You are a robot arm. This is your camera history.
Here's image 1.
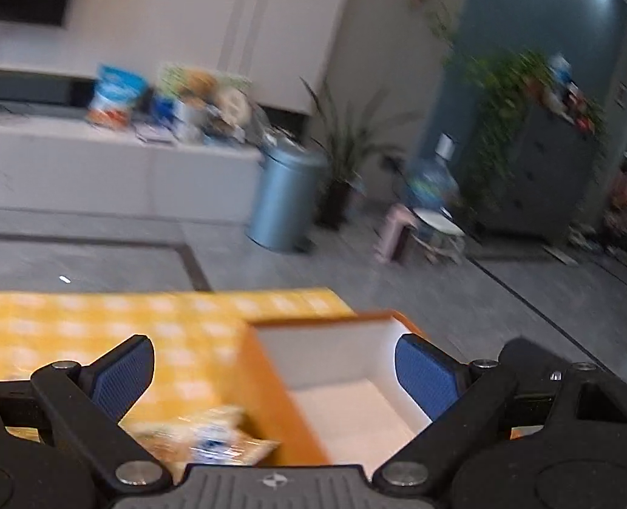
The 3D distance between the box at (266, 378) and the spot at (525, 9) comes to 9 feet.
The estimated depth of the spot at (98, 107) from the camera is 5 feet.
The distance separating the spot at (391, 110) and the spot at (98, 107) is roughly 5 feet.
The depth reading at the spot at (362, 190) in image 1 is 7 feet.
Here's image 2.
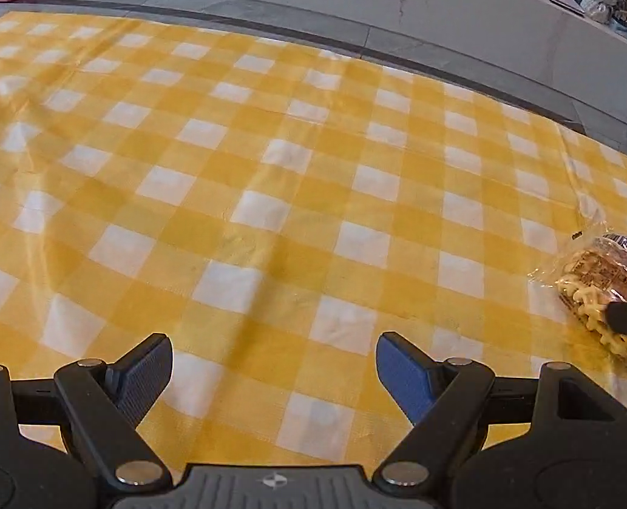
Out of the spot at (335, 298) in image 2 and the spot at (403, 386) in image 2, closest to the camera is the spot at (403, 386) in image 2.
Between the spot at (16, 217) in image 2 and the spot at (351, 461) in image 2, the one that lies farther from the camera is the spot at (16, 217) in image 2.
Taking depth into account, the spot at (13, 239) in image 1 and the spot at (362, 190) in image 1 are 5 feet apart.
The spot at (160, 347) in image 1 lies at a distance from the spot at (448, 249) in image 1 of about 6 feet.
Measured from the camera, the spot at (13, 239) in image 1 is 4 feet away.
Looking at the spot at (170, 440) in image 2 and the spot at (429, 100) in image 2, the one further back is the spot at (429, 100) in image 2.
